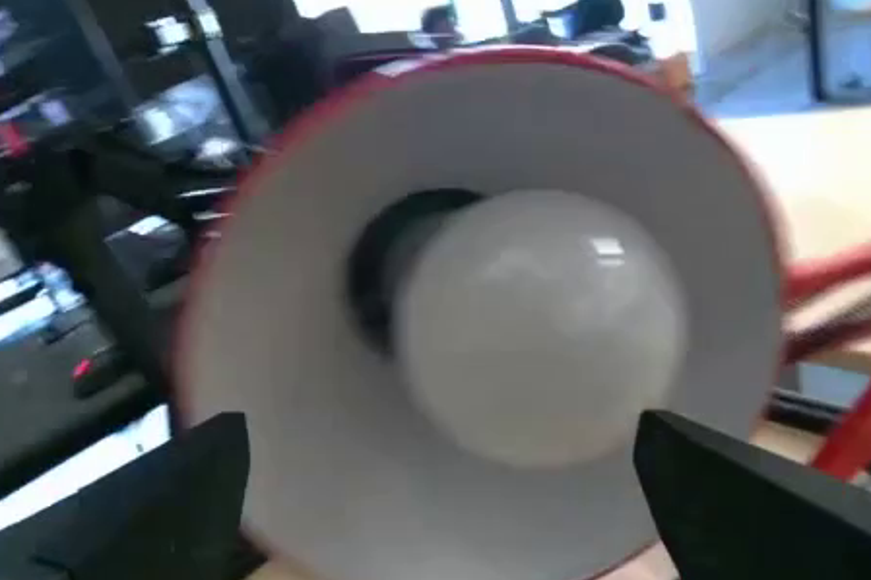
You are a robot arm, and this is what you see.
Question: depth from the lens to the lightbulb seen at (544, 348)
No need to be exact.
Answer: About 131mm from the camera.

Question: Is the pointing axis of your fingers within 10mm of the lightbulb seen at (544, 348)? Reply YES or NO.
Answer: NO.

